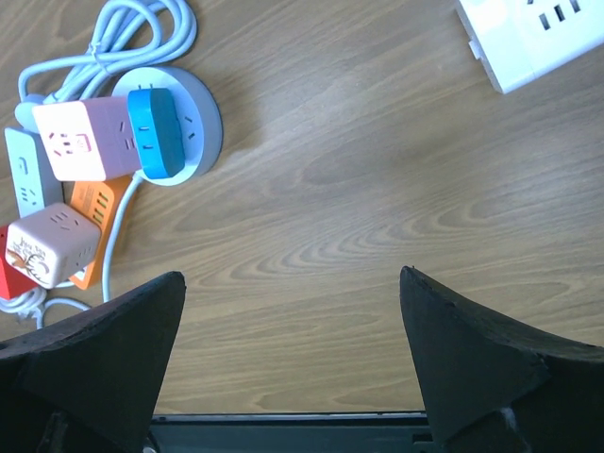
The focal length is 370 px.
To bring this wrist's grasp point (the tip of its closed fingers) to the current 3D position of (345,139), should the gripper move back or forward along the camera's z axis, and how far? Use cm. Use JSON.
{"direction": "forward", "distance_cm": 14.4}

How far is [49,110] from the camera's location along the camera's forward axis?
27.3cm

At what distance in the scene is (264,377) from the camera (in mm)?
429

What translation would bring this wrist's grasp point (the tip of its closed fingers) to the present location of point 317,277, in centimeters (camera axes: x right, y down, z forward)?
(1.8, 2.7, 20.3)

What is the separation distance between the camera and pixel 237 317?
40.8cm

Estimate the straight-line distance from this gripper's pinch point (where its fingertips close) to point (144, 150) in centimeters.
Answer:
17.3

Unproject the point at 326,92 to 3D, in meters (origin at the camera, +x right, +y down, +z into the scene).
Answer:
(0.017, -0.105, 0.285)

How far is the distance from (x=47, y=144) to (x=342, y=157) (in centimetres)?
23.2

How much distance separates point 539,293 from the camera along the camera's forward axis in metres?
0.284

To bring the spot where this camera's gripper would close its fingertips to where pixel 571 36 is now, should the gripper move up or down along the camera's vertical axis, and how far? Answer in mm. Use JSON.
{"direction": "up", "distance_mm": 111}

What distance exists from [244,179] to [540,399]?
303 mm

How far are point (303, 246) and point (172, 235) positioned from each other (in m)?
0.150

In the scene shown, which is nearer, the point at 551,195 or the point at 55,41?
the point at 551,195

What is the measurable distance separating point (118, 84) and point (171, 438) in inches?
19.26

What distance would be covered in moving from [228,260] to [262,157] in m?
0.118

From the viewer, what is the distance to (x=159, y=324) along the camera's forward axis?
0.124 m

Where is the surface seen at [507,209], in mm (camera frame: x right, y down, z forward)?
(148, -15, 270)

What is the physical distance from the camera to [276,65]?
29.1 centimetres

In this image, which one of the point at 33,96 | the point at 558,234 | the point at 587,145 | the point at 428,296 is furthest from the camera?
the point at 33,96

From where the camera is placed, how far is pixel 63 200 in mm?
431

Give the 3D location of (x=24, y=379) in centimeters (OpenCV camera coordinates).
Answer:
(-4.9, 2.6, 6.4)

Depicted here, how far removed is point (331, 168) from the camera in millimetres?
306

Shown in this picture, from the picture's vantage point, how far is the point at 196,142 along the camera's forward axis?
0.308 meters

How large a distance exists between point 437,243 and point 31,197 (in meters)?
0.430

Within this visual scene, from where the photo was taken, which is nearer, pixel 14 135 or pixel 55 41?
pixel 55 41

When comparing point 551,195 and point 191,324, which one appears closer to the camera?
point 551,195

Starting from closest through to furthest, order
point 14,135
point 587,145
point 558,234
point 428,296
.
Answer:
point 428,296
point 587,145
point 558,234
point 14,135
